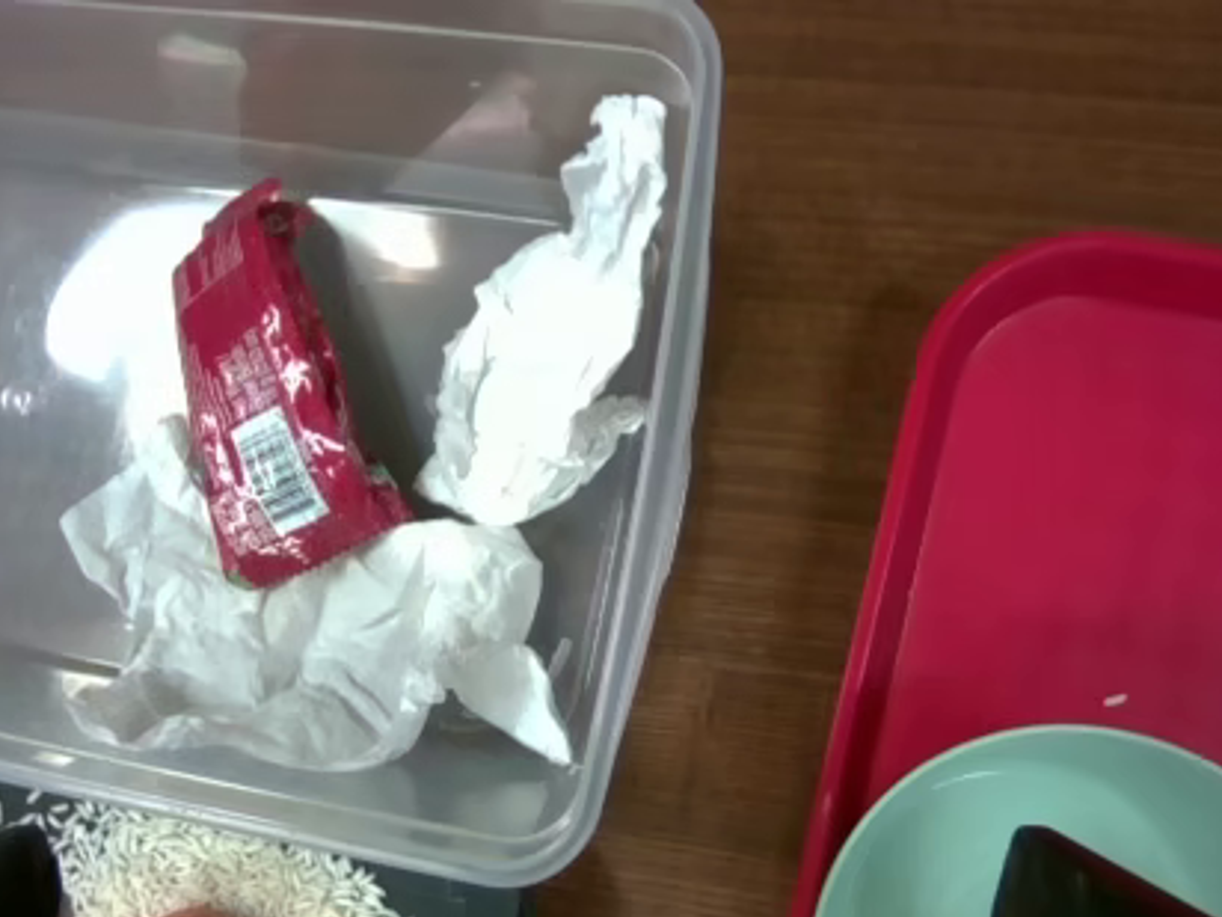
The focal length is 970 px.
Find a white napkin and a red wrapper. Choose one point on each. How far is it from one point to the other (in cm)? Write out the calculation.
White napkin: at (526, 440), depth ≈ 25.4 cm
Red wrapper: at (304, 503), depth ≈ 26.3 cm
Offset across the image ≈ 6.3 cm
Depth offset = 26.3 - 25.4 = 0.9 cm
Straight-line distance = √(offset across the image² + depth offset²) = √(6.3² + 0.9²) = 6.4 cm
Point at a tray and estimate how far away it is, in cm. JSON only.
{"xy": [1178, 550], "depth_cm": 26.4}
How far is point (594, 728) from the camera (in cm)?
18.1
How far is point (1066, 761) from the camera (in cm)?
25.0
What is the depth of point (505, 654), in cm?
26.0
